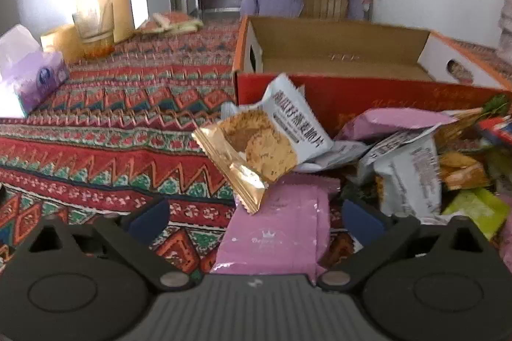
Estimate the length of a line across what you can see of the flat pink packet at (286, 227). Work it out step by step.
True size ≈ 6.1 cm
Opposite edges: (230, 218), (330, 234)
Size in the image = √((330 - 230)² + (234 - 218)²) = 101 px
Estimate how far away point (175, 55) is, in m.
0.46
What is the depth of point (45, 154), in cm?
23.9
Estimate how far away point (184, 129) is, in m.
0.28
